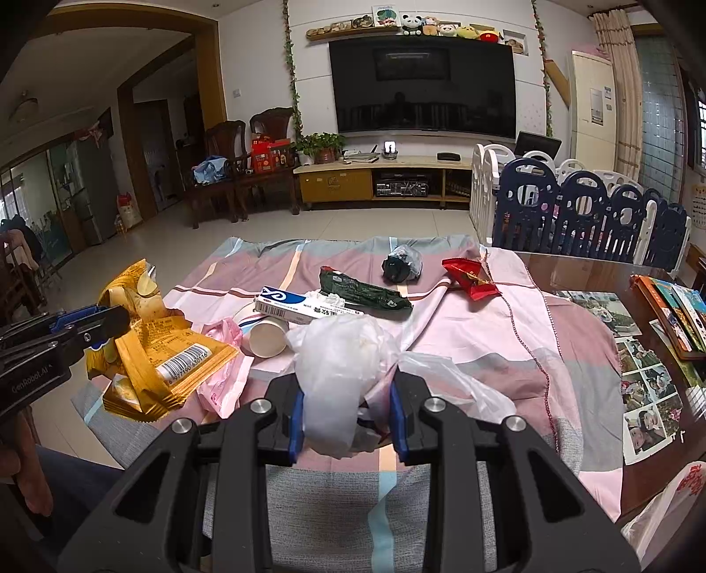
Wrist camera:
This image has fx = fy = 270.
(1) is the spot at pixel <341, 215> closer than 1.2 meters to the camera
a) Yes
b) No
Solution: b)
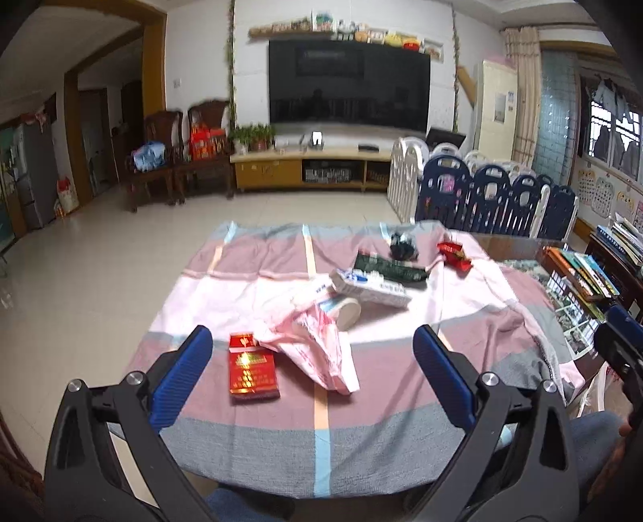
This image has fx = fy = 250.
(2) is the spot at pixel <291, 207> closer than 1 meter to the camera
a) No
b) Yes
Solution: a)
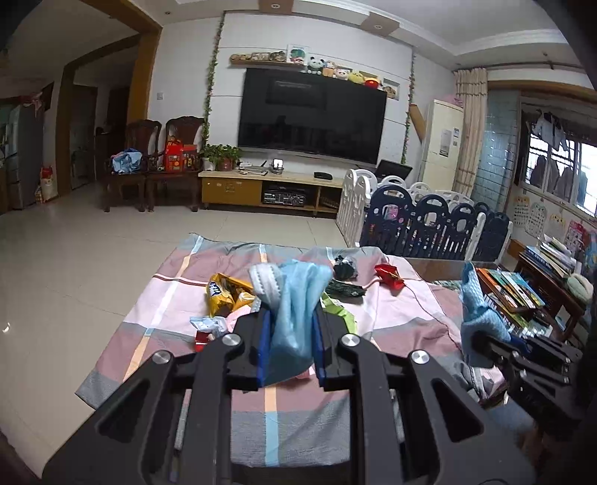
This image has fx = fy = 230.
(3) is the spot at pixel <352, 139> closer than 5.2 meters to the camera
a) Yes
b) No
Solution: a)
